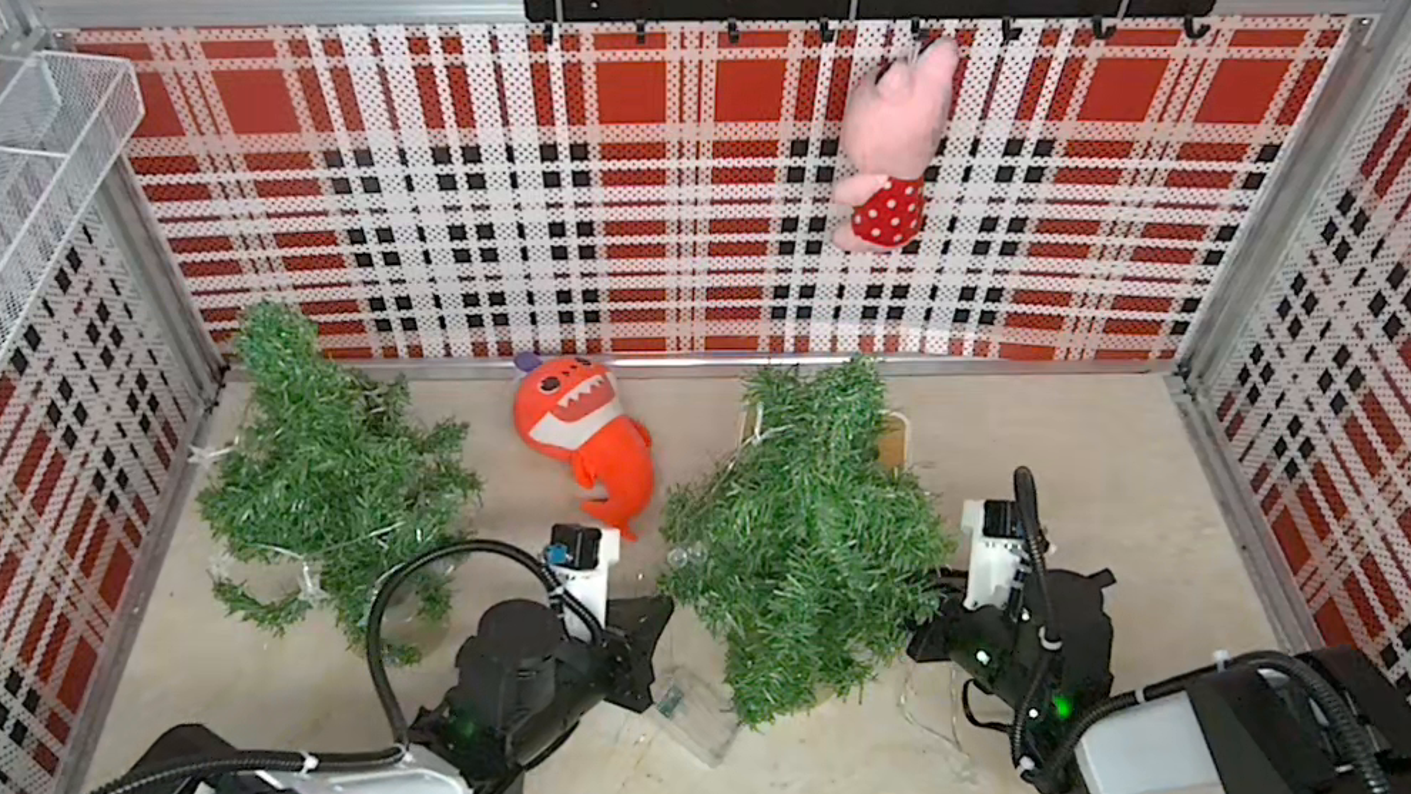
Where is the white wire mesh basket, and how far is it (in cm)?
(52, 131), 90.0 cm
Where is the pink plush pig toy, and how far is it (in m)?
(890, 144), 0.953 m
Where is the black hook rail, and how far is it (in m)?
(1099, 2), 0.900 m
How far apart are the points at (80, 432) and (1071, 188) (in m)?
1.04
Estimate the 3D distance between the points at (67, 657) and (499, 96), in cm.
67.8
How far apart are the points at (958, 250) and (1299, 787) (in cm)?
79.5
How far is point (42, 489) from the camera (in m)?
0.96
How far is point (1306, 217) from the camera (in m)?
1.07
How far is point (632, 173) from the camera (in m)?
1.09
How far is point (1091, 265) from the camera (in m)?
1.18
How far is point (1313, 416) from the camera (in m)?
1.07
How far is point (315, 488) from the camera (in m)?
0.82
